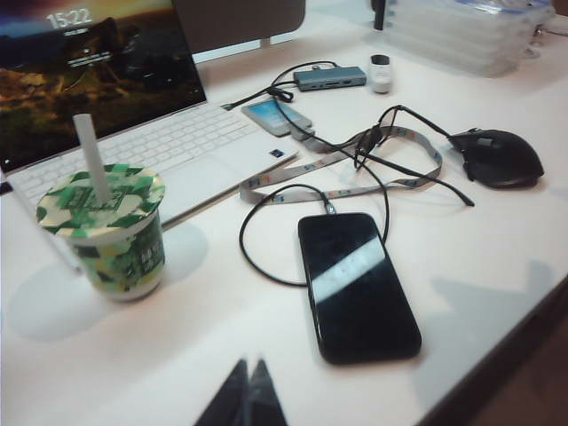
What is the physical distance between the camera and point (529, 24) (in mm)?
706

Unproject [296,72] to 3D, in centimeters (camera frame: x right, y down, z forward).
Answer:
(0.9, -25.2, 71.8)

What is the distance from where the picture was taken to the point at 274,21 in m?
0.83

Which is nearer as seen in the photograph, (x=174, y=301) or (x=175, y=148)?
(x=174, y=301)

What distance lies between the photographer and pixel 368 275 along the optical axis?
0.36m

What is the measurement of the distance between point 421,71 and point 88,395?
0.73 meters

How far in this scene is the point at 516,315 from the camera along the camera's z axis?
0.34 metres

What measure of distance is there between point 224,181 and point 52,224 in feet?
0.71

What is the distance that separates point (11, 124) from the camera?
486 millimetres

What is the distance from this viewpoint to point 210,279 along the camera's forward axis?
373mm

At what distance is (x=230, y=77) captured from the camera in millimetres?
738

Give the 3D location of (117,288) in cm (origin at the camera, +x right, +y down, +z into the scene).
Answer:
(-14.3, 6.1, 33.2)

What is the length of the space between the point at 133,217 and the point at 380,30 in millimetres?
862

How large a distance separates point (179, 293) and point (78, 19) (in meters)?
0.39

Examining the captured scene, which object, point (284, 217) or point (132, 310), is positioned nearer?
point (132, 310)

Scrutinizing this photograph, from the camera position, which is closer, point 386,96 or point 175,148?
point 175,148

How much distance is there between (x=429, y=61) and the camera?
798 mm
